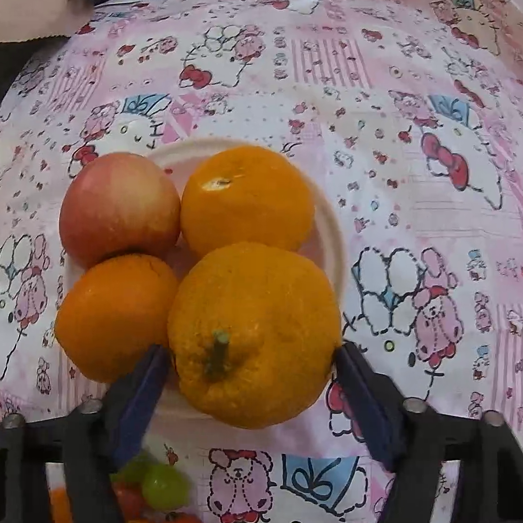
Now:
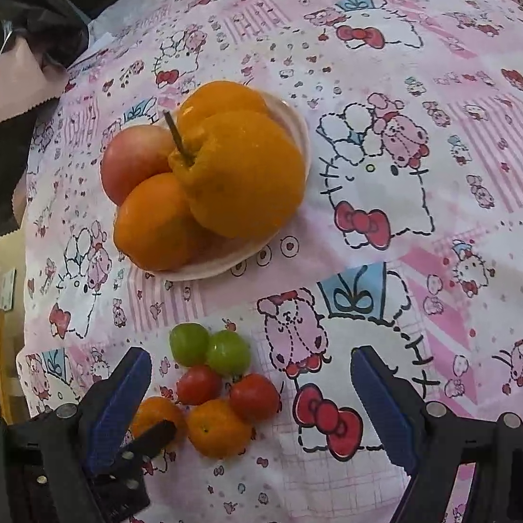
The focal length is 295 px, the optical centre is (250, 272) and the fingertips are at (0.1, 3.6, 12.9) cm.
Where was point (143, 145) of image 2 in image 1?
[131, 206]
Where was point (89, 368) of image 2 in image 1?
[0, 415]
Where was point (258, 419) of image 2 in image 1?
out of view
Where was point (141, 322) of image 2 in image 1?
[68, 402]
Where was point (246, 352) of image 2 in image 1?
[185, 495]
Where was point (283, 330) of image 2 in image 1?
[229, 482]
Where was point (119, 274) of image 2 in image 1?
[51, 327]
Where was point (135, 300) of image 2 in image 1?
[65, 374]
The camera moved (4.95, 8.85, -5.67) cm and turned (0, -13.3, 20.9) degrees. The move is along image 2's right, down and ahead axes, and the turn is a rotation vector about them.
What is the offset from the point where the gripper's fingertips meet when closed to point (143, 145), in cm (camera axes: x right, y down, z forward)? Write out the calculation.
Match in image 1: (131, 206)
Lens distortion: too large to triangulate
Estimated depth ≈ 21.6 cm
Right of the camera ≈ -8.8 cm
Down from the camera ≈ -10.4 cm
From the fingertips = (right, down, depth) - fingertips = (-8.8, -10.4, 21.6) - (0.1, 3.6, 12.9) = (-8.9, -14.0, 8.7) cm
Would the fingertips close on that exact spot? no
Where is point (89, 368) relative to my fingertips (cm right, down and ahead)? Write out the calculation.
Match in image 1: (0, 415)
Lens distortion: too large to triangulate
Estimated depth ≈ 26.3 cm
Right of the camera ≈ -16.8 cm
Down from the camera ≈ 10.1 cm
From the fingertips = (right, down, depth) - fingertips = (-16.8, 10.1, 26.3) - (0.1, 3.6, 12.9) = (-16.9, 6.5, 13.4) cm
Would the fingertips close on that exact spot? no
